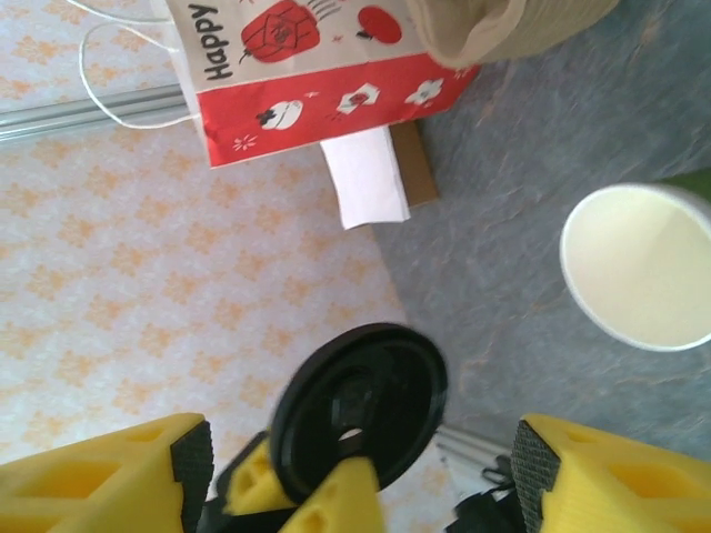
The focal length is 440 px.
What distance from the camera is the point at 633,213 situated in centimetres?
21.4

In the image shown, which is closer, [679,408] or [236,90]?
[236,90]

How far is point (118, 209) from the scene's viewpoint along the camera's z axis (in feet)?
2.410

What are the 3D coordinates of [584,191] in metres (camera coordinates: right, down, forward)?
(0.187, -0.059, 0.359)

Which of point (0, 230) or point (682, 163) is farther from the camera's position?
point (0, 230)

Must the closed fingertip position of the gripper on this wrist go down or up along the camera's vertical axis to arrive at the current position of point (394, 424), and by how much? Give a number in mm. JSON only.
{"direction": "down", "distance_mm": 41}

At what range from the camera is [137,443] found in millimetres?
73

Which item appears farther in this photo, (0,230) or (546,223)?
(0,230)

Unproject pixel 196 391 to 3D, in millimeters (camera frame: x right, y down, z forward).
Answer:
(-273, 214, 720)

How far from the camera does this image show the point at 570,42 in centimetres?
32.8

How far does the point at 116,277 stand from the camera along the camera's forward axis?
2.343 ft

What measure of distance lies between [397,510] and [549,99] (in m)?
0.733

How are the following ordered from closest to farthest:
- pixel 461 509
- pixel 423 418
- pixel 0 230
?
pixel 423 418 → pixel 461 509 → pixel 0 230

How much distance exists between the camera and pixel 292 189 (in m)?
0.836

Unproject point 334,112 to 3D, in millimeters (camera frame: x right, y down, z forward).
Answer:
(-23, -137, 394)

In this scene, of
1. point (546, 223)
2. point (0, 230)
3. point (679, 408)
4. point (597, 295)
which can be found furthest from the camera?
point (0, 230)

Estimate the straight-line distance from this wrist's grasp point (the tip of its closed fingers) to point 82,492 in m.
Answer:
0.051

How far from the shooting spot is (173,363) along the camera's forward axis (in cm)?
71.7

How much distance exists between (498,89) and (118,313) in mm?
653

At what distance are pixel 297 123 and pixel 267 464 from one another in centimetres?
28.8

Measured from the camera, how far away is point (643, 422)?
379 millimetres

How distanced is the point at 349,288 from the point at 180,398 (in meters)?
0.348

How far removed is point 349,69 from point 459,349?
43.5 cm

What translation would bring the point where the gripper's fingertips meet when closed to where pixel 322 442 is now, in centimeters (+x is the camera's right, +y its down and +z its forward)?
(-1.6, 4.0, 8.8)

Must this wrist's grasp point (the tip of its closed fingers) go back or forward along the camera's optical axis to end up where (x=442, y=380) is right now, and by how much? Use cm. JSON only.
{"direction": "forward", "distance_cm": 10.3}

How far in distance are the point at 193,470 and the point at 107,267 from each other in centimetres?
74.9

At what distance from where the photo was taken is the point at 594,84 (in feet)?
1.055
